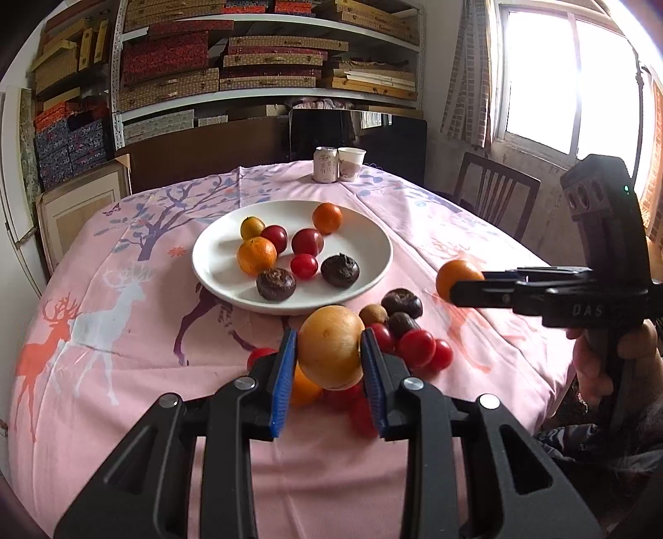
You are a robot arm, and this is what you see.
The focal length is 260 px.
Distance from the pink deer-print tablecloth at 124,332 to pixel 390,157?
Answer: 162.3 cm
Could you estimate how far the can is from the camera?
Answer: 60.8 cm
Tell me how far into the scene pixel 331,72 sits, measured from the camera.
Answer: 117.0 cm
In terms of distance to the camera, which is greater: pixel 250,95 or the paper cup?
Answer: Pixel 250,95
